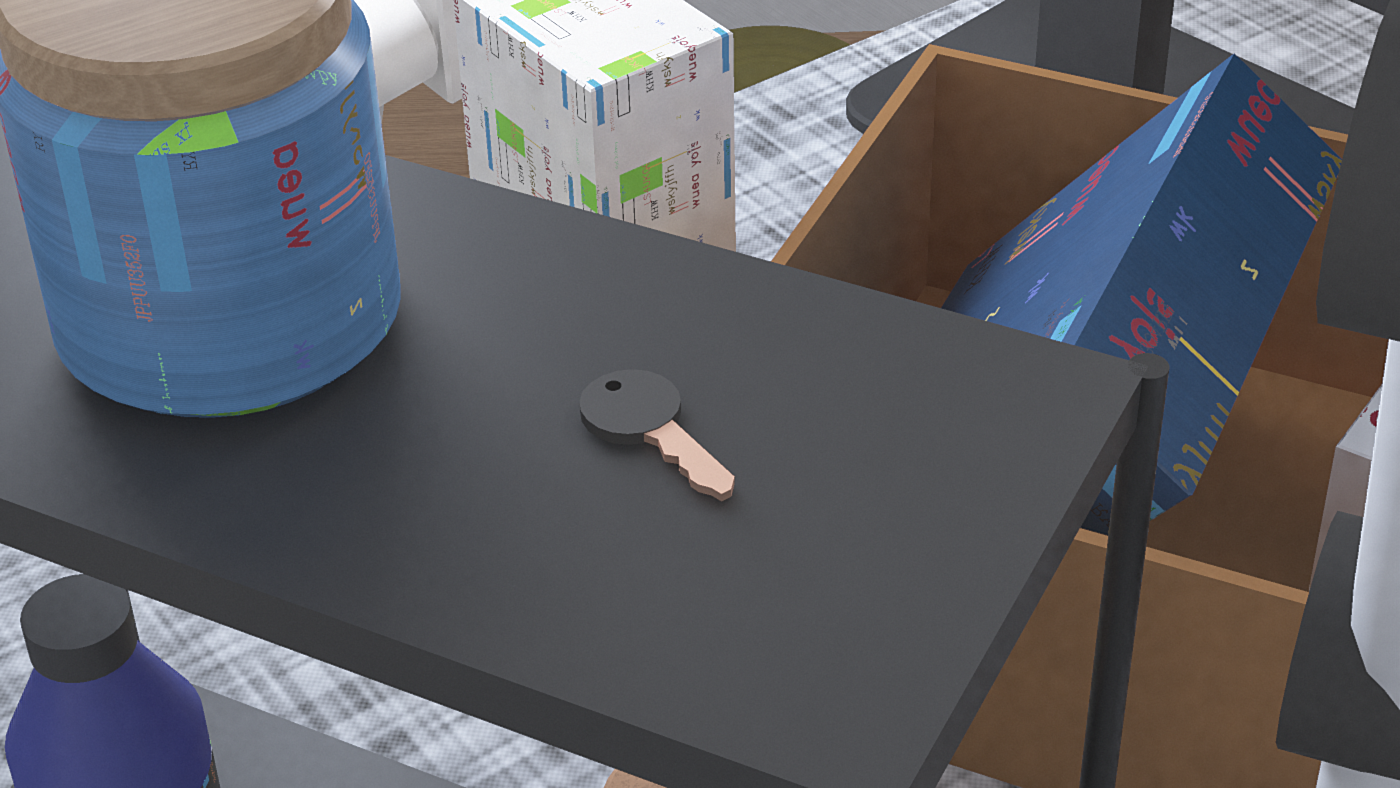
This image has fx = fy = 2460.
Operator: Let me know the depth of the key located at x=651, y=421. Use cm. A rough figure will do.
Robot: ~58 centimetres
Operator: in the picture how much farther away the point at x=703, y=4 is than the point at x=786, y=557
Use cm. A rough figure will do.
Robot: ~246 centimetres
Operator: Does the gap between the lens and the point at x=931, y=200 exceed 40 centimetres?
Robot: yes
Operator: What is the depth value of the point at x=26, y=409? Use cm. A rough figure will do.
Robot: ~59 centimetres
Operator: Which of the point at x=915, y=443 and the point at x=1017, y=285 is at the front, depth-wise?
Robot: the point at x=915, y=443
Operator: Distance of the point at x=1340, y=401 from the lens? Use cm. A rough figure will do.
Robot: ~100 centimetres
